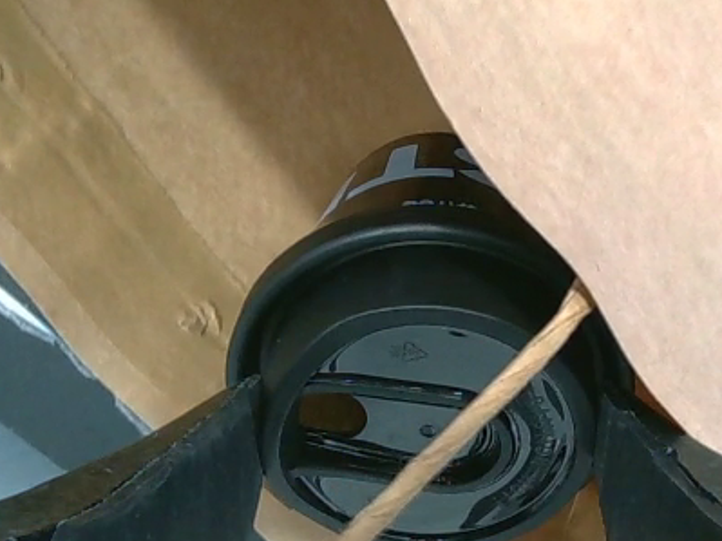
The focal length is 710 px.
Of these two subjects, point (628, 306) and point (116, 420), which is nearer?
point (628, 306)

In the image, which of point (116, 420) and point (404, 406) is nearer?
point (404, 406)

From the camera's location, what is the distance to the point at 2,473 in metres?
0.411

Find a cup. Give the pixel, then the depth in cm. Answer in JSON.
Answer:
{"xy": [413, 353], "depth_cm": 13.4}

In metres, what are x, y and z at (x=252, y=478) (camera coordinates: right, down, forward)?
(-0.021, 0.041, 0.141)

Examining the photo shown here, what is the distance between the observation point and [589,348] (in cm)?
13.5

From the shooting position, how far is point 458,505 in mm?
152

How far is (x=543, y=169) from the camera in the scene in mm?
108

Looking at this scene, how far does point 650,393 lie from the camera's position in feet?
0.394

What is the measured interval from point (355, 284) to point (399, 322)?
0.038 ft

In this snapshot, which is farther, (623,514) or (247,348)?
(247,348)

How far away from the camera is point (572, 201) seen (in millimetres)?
110

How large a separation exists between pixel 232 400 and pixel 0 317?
1.005 ft

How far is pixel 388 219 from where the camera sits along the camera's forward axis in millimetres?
135

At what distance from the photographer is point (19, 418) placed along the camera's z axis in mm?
406

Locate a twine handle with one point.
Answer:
(427,462)

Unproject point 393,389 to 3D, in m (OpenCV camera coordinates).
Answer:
(0.006, 0.023, 0.137)

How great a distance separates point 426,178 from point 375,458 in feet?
0.201

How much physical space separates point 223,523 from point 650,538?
0.070m
